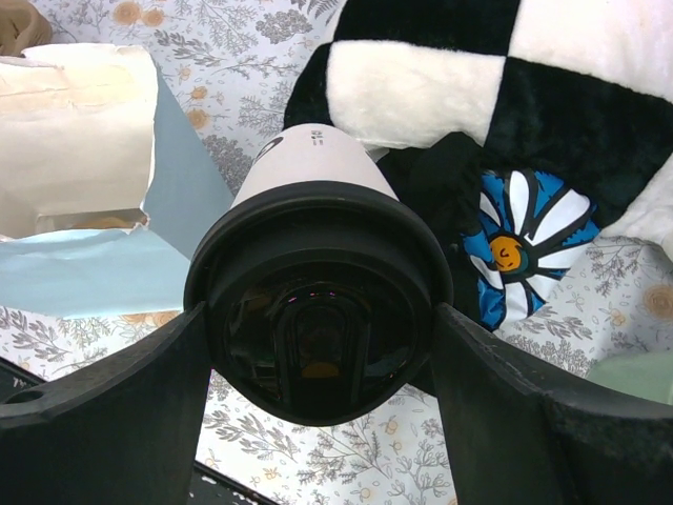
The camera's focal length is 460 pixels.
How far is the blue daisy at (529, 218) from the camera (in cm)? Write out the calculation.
True span ≈ 12.3 cm
Edge pixels: (478, 285), (559, 180)
Span in the image = √((559 - 478)² + (285 - 180)²) = 133 px
Distance from the camera = focal length × true span / span in the image = 460 × 12.3 / 133 = 42.5 cm
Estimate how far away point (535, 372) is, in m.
0.09
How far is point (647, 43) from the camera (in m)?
0.34
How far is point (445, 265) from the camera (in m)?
0.14
